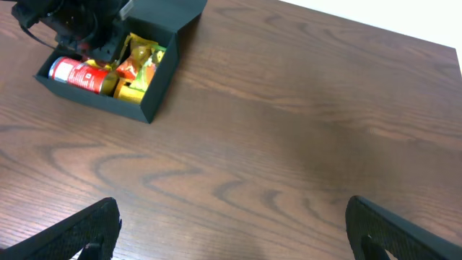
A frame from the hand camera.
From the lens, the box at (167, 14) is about 60 cm away.
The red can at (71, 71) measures 4 cm across.
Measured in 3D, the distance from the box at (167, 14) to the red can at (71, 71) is 29 cm.
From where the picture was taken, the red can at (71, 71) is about 43 cm away.
